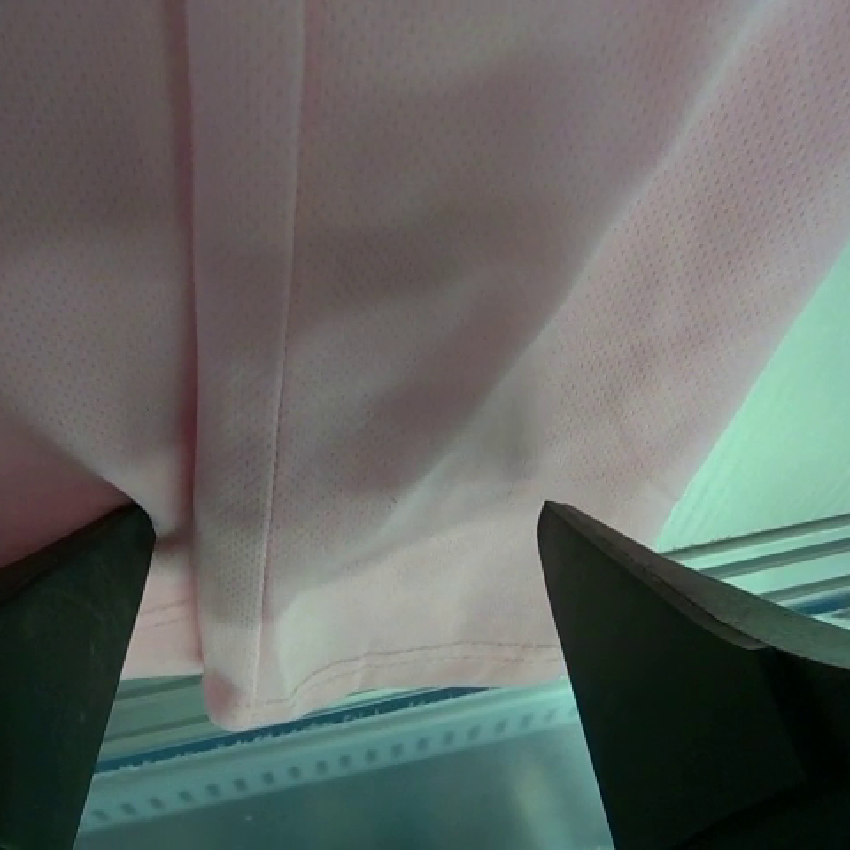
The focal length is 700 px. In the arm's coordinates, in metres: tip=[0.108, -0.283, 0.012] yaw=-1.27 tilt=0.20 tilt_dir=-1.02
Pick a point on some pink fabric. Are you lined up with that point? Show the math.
Pink fabric: at (347, 282)
Spot straight below the gripper: (328, 522)
Offset right in the picture ≈ 0.005 m
Offset up in the picture ≈ 0.057 m
Picture right, in the arm's axes = (cos(yaw), sin(yaw)) = (cos(-1.27), sin(-1.27)) = (0.296, -0.955)
Picture up, in the arm's axes = (-sin(yaw), cos(yaw)) = (0.955, 0.296)
Move = offset right × picture right + offset up × picture up = 0.005 × (0.296, -0.955) + 0.057 × (0.955, 0.296) = (0.056, 0.012) m
New position = tip + move = (0.108, -0.283) + (0.056, 0.012) = (0.164, -0.271) m
Length of the move = √(0.056² + 0.012²) = 0.057 m
Lined up (within 0.02 m)? 0.057 ≥ 0.02, so no
